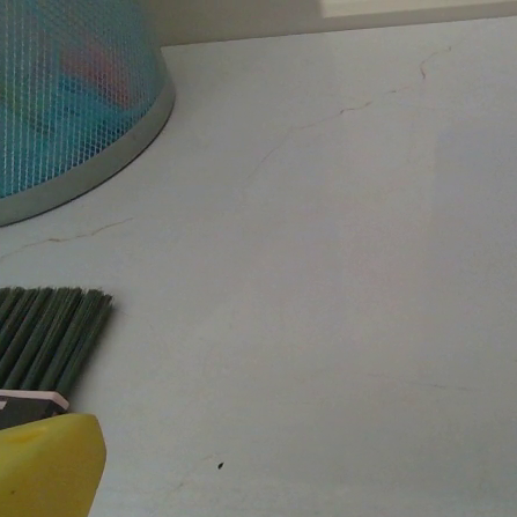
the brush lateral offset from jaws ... left 13.0 centimetres
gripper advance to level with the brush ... 9.1 centimetres
